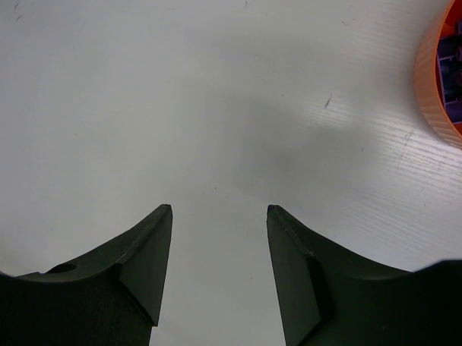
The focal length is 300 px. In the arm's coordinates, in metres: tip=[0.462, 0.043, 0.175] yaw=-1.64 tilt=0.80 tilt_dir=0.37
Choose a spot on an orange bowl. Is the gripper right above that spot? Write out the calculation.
Orange bowl: pixel (427, 89)
Where the gripper would land: (290, 163)
Gap right in the image ≈ 0.105 m
Gap up in the image ≈ 0.064 m
Image right, in the arm's axes = (cos(yaw), sin(yaw)) = (cos(-1.64), sin(-1.64)) = (-0.069, -0.998)
Image up, in the arm's axes = (-sin(yaw), cos(yaw)) = (0.998, -0.069)
Move = gap right × image right + gap up × image up = 0.105 × (-0.069, -0.998) + 0.064 × (0.998, -0.069) = (0.057, -0.109) m
Goal = tip + move = (0.462, 0.043) + (0.057, -0.109) = (0.519, -0.066) m
Distance to move = √(0.057² + (-0.109)²) = 0.123 m
Lined up (within 0.02 m)? 0.123 ≥ 0.02, so no
